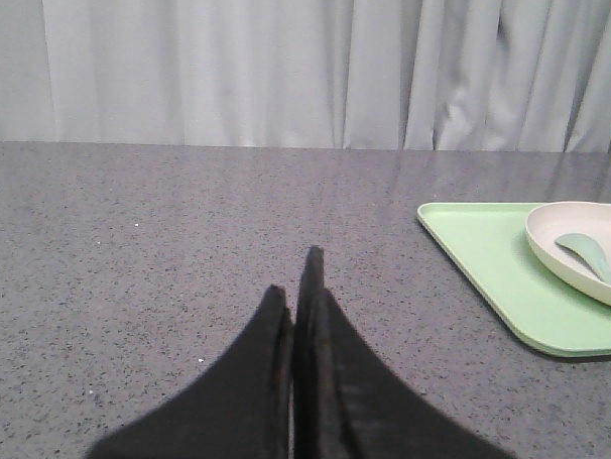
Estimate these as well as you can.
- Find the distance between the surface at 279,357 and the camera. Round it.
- Estimated at 9 centimeters.
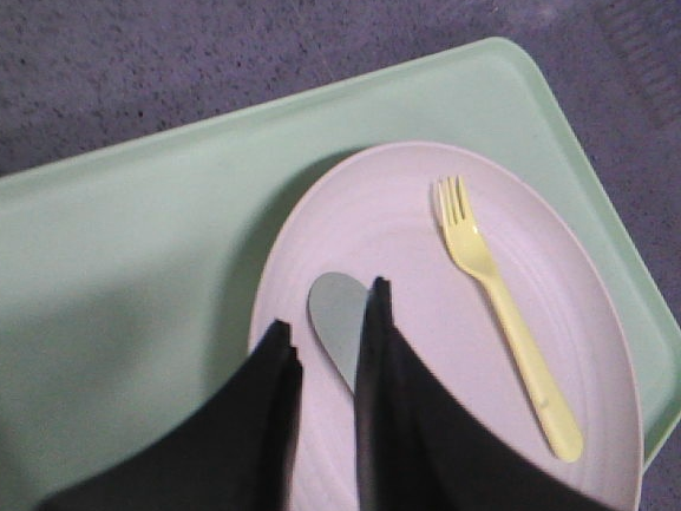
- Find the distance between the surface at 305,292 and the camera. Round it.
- Estimated at 26 centimeters.
